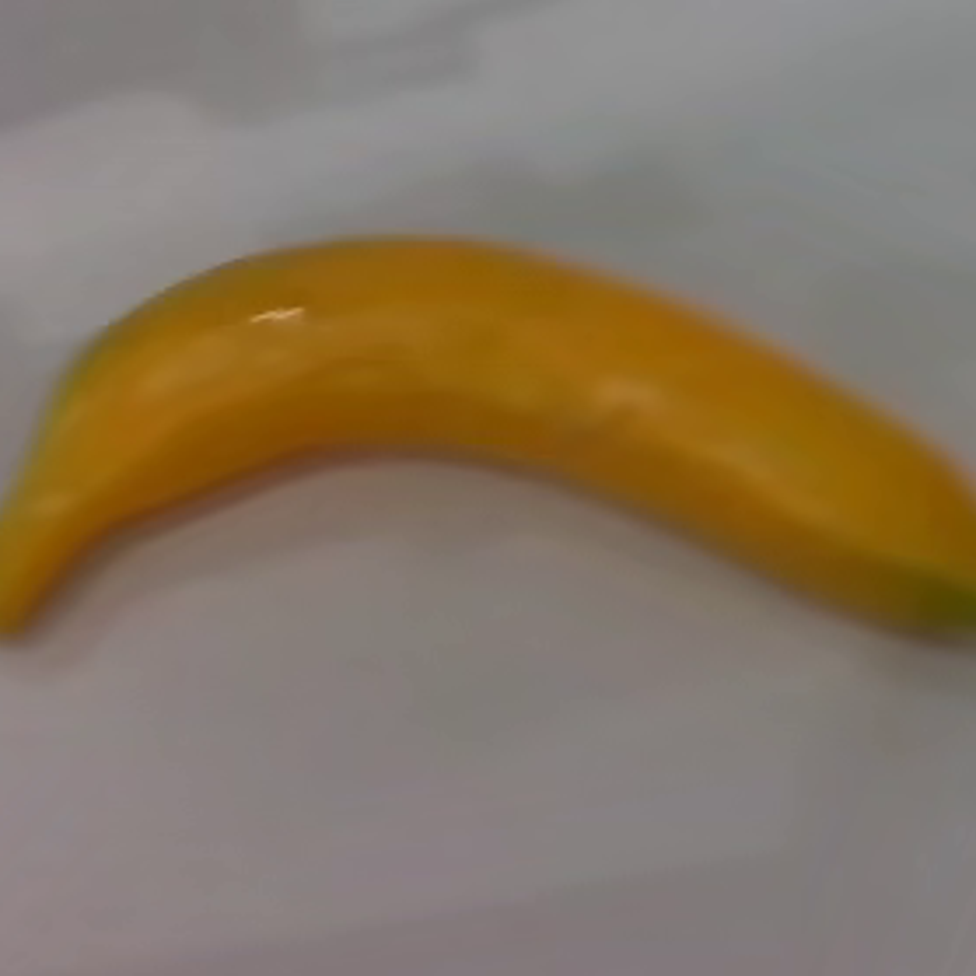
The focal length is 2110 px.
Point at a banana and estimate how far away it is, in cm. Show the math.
Location: (488, 418)
Endpoints: (33, 437), (925, 437)
Size in the image = 925 - 33 = 892 px
Physical size ≈ 15.5 cm
Depth = focal length * physical size / size in the image = 2110 * 15.5 / 892 = 36.7 cm
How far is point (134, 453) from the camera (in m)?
0.37
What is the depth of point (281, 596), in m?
0.38
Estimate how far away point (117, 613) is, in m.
0.38
